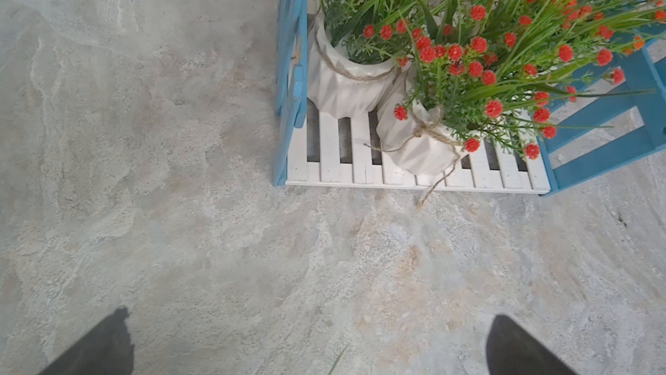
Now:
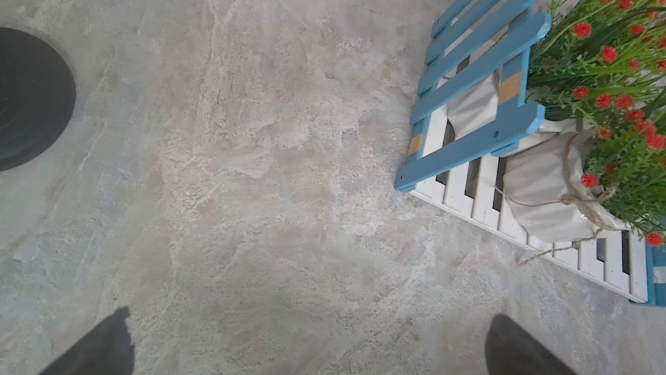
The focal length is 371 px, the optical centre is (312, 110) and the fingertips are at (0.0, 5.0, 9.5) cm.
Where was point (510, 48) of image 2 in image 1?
[291, 16]
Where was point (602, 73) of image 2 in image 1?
[372, 7]
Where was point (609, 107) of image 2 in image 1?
[392, 36]
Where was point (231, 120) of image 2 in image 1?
[82, 189]
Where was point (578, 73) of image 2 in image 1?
[353, 15]
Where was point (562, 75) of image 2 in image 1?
[346, 22]
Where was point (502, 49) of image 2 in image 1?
[289, 18]
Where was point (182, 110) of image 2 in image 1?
[26, 200]
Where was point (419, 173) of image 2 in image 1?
[289, 161]
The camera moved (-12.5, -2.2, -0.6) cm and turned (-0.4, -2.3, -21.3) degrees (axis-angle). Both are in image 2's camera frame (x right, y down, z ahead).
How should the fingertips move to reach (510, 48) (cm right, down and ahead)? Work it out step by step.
Same point in image 1: (291, 16)
Lens distortion: small
Without the rotation = (291, 16) rotated by (0.4, 2.3, 21.3) degrees = (342, 15)
Disparity in x = 342 - 510 = -168 px
Pixels from centre = 342 - 312 = 30 px
Depth = (focal length * move right - pixels from centre * move ahead) / disparity = (371 * (-12.5) - 30 * (-0.6)) / (-168) = (-4637.5 - (-18)) / (-168) = -4619.5 / (-168) = 27.5 cm
Right of the camera ~ 14.8 cm
Down from the camera ~ -4.3 cm
From the fingertips = (right, down, depth) - fingertips = (14.8, -4.3, 27.5) - (0.0, 5.0, 9.5) = (14.8, -9.3, 18.0) cm
Would closing now pinch that exact spot? no
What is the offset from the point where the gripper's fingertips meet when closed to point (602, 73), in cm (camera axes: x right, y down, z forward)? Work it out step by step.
Same point in image 1: (372, 7)
Lens distortion: small
Without the rotation = (372, 7) rotated by (0.4, 2.3, 21.3) degrees = (421, 35)
Disparity in x = 421 - 602 = -181 px
Pixels from centre = 421 - 312 = 109 px
Depth = (focal length * move right - pixels from centre * move ahead) / disparity = (371 * (-12.5) - 109 * (-0.6)) / (-181) = (-4637.5 - (-65.4)) / (-181) = -4572.1 / (-181) = 25.3 cm
Right of the camera ~ 19.8 cm
Down from the camera ~ -2.3 cm
From the fingertips = (right, down, depth) - fingertips = (19.8, -2.3, 25.3) - (0.0, 5.0, 9.5) = (19.8, -7.3, 15.8) cm
Would closing now pinch that exact spot? no
